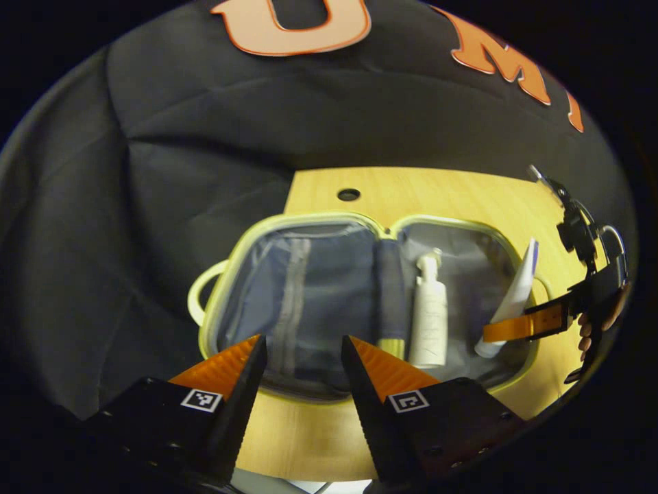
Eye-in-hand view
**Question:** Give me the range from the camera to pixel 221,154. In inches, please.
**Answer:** 19.0in.

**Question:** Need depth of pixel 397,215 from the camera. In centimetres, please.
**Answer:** 43.9cm.

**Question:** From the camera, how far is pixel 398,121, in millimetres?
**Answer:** 426mm.

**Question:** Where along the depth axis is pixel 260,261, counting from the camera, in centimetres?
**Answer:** 33.5cm.

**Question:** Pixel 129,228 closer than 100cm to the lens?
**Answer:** Yes.

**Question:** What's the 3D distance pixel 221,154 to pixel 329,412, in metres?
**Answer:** 0.650m.

